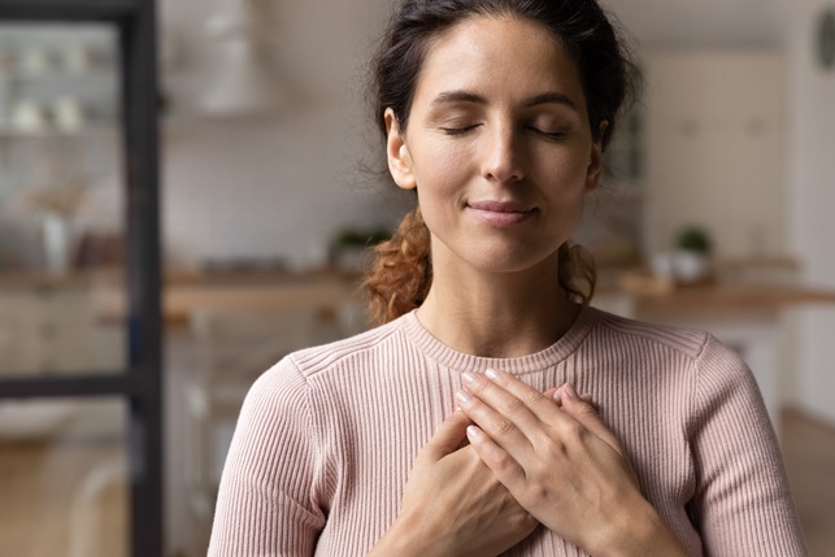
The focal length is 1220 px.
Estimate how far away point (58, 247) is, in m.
2.273
